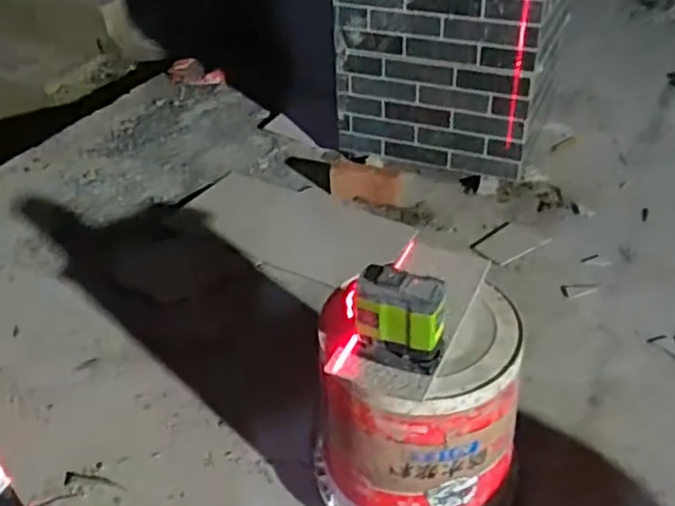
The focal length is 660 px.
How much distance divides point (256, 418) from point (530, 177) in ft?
3.65

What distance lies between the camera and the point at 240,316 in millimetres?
1330

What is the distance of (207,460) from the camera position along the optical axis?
3.781 feet

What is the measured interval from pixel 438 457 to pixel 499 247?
32.94 inches

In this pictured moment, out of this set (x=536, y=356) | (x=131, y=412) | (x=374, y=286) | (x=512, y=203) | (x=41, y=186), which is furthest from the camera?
(x=41, y=186)

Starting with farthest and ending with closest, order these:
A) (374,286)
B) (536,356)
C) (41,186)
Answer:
(41,186) > (536,356) > (374,286)

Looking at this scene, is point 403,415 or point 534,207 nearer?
point 403,415

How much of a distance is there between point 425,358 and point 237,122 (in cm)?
161.3

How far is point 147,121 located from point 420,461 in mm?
1760

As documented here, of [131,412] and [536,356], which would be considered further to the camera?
[536,356]

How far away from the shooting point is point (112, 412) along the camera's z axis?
1.25 m

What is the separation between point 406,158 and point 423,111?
0.15 meters

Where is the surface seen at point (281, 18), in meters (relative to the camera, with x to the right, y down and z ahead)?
(-0.193, -0.805, 2.269)

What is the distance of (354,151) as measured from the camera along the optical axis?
2.01 m

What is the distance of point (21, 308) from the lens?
151.0cm

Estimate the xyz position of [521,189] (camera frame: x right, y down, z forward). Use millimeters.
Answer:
(539, -187, 1902)

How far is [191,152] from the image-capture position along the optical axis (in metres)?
2.06

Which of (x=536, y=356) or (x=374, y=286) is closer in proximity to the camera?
(x=374, y=286)

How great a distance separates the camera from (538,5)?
160.8 cm

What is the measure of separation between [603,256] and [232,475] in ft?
3.23

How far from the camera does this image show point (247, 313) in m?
1.33

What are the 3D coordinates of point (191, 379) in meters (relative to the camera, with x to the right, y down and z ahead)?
(-0.282, 0.246, 1.290)

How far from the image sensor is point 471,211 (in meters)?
1.67
